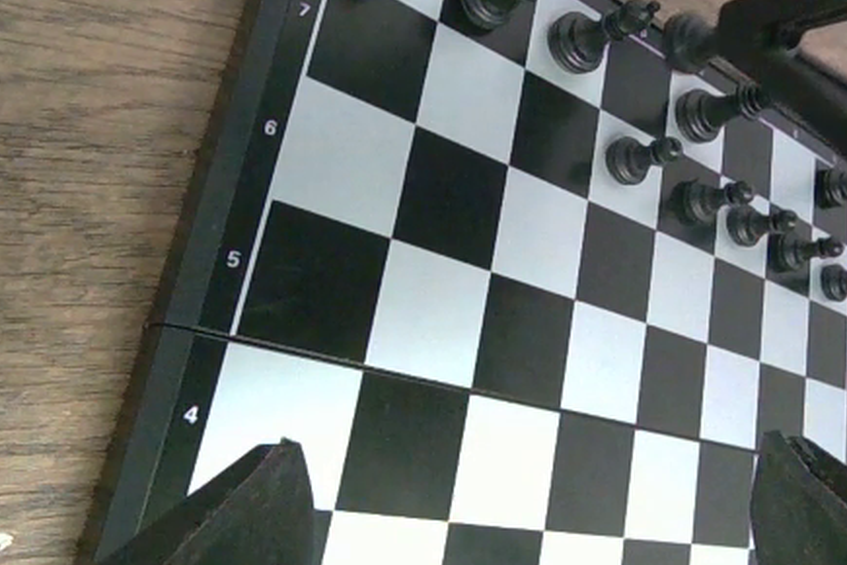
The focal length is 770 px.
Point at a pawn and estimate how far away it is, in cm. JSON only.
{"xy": [627, 160], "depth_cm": 24.3}
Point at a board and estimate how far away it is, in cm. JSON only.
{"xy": [528, 375], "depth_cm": 21.3}
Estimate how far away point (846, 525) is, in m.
0.069
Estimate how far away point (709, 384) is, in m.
0.262
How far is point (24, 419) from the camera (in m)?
0.152
